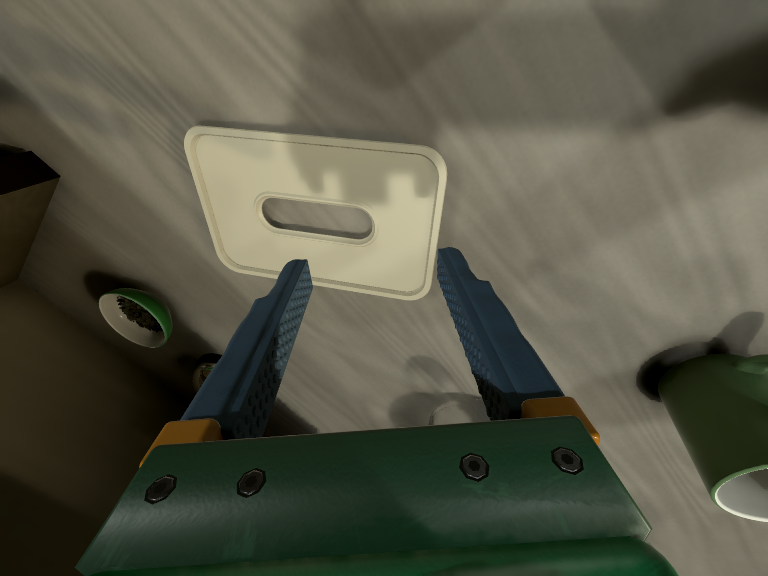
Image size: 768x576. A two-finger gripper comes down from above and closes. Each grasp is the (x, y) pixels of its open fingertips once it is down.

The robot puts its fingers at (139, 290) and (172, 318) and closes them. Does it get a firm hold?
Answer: No

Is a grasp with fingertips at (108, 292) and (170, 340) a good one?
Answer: Yes

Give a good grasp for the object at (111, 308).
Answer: [[125, 275], [184, 331]]

